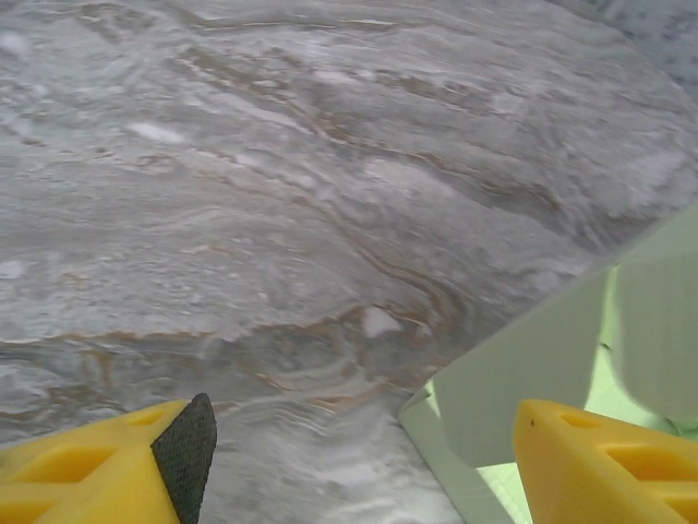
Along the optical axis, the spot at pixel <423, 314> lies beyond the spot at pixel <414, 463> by forty-eight millimetres.
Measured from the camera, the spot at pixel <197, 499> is eighty-six millimetres away.
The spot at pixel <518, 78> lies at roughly four hundred fifty-two millimetres from the camera.
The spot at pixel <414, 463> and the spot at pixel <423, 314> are eighty-one millimetres apart.
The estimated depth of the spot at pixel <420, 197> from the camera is three hundred four millimetres.
